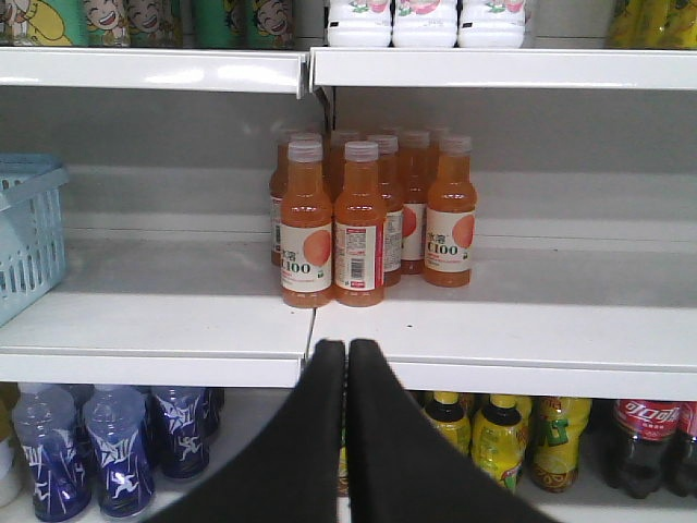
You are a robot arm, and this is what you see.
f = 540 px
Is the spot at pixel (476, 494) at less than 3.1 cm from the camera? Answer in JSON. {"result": false}
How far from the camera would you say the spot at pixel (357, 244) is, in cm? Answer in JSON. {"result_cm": 63.0}
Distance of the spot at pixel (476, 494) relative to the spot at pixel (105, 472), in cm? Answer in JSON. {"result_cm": 74.6}
